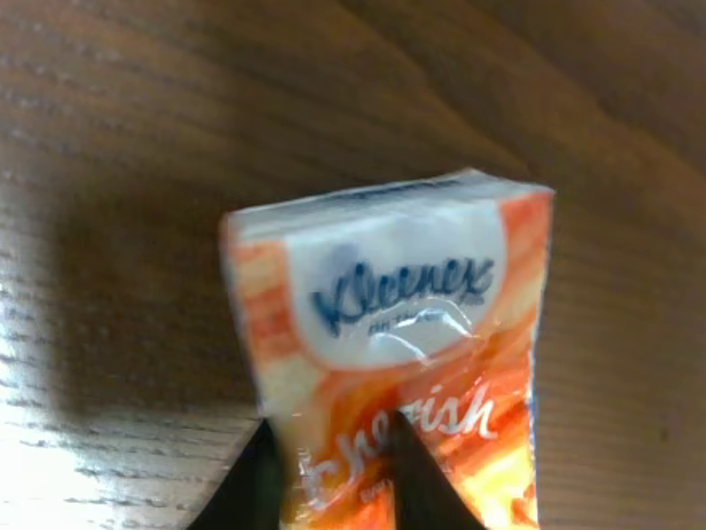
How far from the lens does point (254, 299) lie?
0.254ft

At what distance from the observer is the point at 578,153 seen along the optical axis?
0.411 ft

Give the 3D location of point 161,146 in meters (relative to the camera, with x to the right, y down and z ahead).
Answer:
(-0.033, -0.020, 0.088)

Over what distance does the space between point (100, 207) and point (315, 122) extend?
0.135ft

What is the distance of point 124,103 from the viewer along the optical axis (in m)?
0.084

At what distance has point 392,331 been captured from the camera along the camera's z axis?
0.082 m

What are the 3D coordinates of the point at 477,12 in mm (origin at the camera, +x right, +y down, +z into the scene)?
(25, -51, 106)

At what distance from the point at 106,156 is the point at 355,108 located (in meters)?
0.046

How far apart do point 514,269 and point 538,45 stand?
5.5 centimetres

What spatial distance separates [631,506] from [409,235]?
0.143 metres

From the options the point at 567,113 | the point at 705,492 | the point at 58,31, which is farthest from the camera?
the point at 705,492

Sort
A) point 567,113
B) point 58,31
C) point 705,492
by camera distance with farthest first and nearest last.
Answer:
point 705,492 → point 567,113 → point 58,31

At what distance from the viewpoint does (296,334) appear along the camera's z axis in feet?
0.254

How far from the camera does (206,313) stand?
0.097m

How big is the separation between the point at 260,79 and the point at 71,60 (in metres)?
0.031

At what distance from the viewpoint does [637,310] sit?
147 mm

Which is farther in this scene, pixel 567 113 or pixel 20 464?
pixel 567 113

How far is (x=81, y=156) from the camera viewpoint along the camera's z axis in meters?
0.083

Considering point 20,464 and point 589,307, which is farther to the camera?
point 589,307

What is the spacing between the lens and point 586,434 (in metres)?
0.150

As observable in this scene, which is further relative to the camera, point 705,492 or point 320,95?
point 705,492

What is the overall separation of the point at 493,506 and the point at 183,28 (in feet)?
0.354

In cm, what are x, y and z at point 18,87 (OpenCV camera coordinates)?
(-5.2, -2.7, 7.7)
